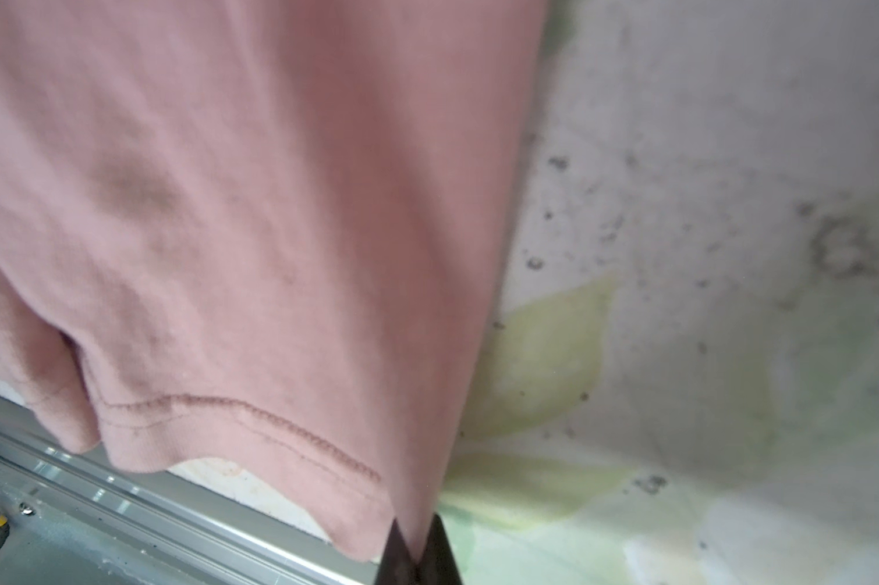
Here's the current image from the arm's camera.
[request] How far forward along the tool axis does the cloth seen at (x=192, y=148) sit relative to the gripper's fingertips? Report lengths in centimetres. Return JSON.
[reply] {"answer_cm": 0.8}
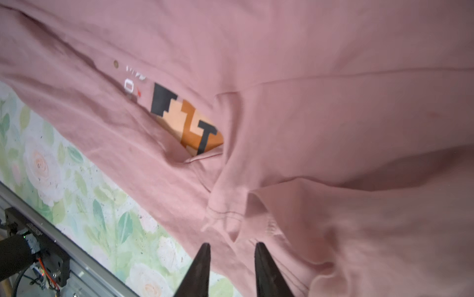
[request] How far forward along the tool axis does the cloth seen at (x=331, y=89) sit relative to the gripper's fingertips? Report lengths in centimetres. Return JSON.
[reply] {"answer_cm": 5.2}
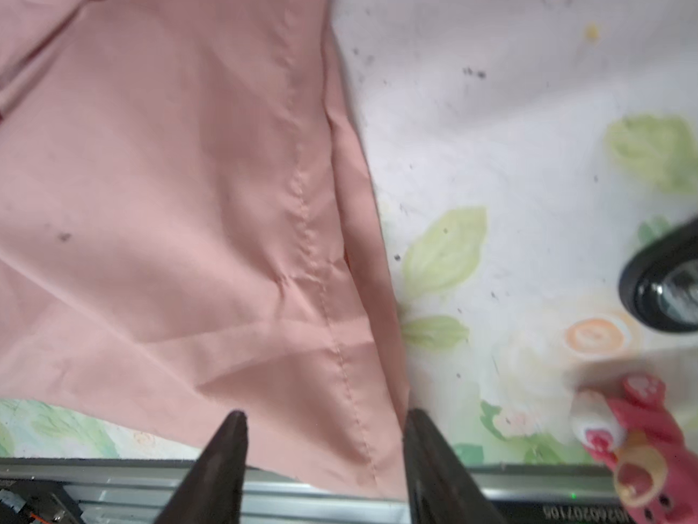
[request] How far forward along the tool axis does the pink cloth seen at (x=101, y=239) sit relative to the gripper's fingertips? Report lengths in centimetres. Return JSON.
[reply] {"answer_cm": 5.9}
